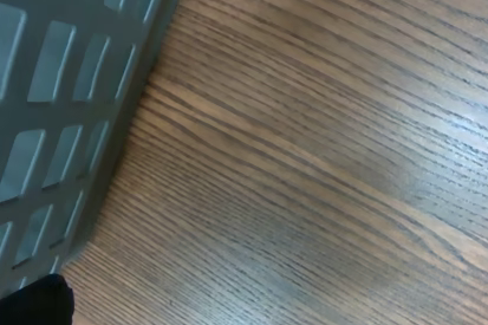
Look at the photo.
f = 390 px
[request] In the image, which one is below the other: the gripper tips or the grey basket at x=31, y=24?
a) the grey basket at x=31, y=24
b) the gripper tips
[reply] b)
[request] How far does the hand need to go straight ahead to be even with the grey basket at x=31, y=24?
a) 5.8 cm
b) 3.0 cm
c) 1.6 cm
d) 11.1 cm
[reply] a)
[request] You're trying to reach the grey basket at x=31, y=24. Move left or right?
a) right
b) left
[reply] b)
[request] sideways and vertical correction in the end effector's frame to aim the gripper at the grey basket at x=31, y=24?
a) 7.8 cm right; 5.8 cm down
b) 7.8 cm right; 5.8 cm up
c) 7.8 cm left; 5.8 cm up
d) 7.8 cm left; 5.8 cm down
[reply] c)
